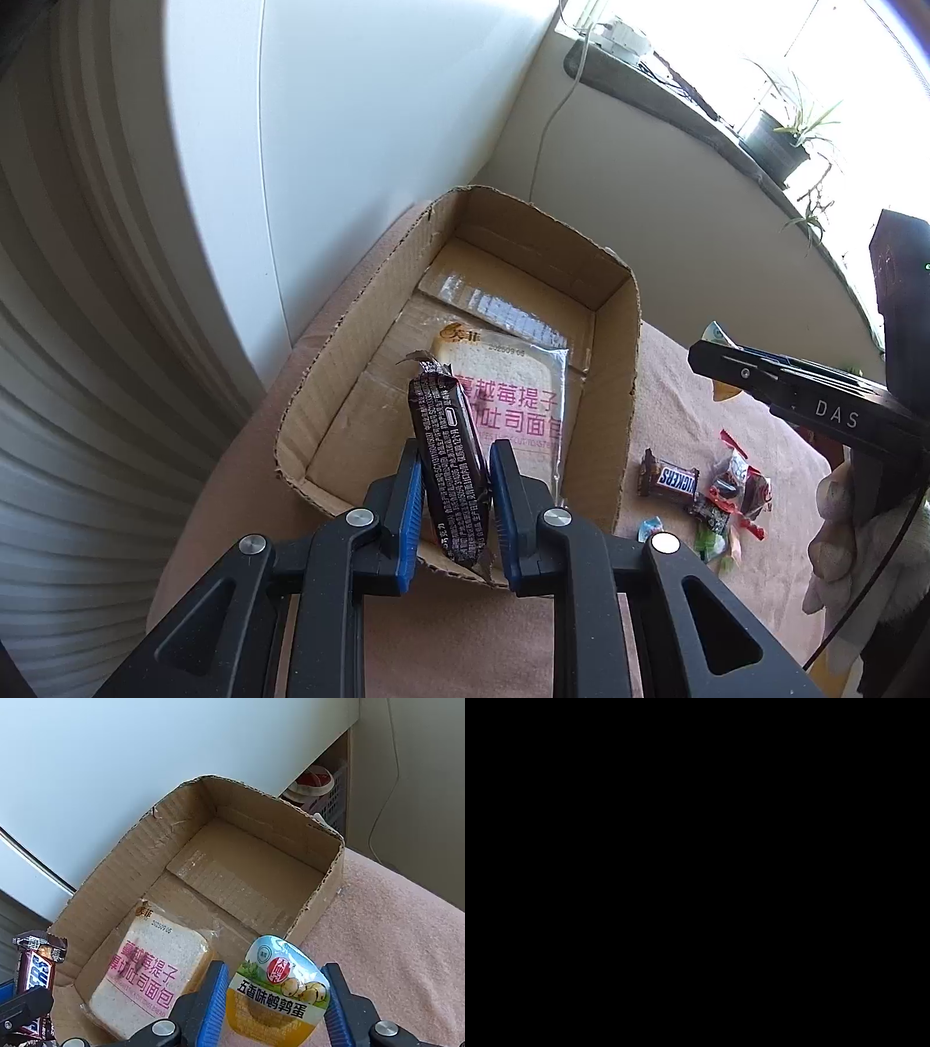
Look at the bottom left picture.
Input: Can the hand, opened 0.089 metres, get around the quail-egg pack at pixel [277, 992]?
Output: yes
